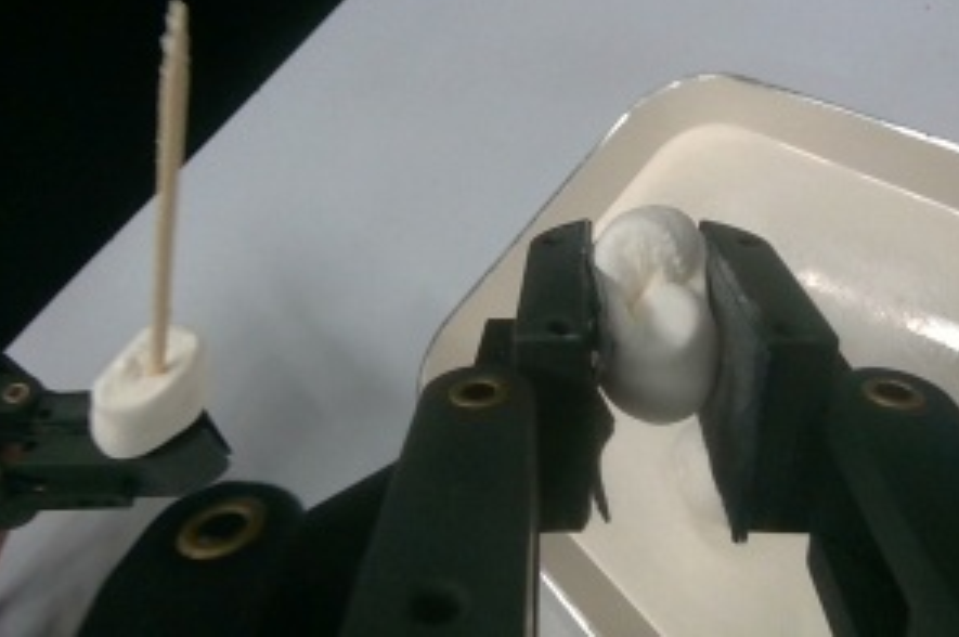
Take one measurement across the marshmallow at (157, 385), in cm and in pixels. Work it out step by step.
Physical size ≈ 3.0 cm
Endpoints: (98, 446), (199, 344)
Size in pixels = √((199 − 98)² + (446 − 344)²) = 144 px
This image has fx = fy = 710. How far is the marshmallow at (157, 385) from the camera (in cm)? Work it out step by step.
Depth = focal length × physical size ÷ size in pixels = 710 × 3.0 ÷ 144 = 14.8 cm
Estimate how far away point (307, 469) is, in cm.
25.5
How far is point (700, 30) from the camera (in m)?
0.28
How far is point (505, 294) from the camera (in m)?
0.24
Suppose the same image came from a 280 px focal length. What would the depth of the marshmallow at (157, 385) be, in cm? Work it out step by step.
Depth = focal length × physical size ÷ size in pixels = 280 × 3.0 ÷ 144 = 5.8 cm
